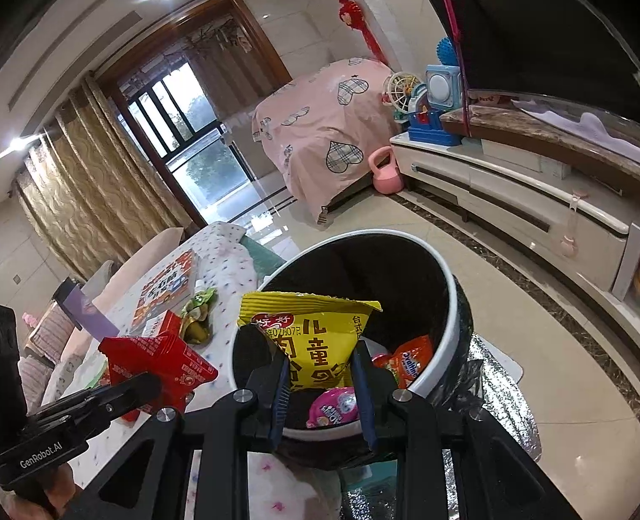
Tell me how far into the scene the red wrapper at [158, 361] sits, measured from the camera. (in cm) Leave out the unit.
13.6
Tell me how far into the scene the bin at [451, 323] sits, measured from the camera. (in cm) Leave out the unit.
13.9
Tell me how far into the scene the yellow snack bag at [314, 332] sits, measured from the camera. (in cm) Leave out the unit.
11.2
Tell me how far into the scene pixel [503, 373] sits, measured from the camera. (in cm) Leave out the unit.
32.7
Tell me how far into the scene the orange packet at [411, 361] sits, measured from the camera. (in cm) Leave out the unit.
21.8
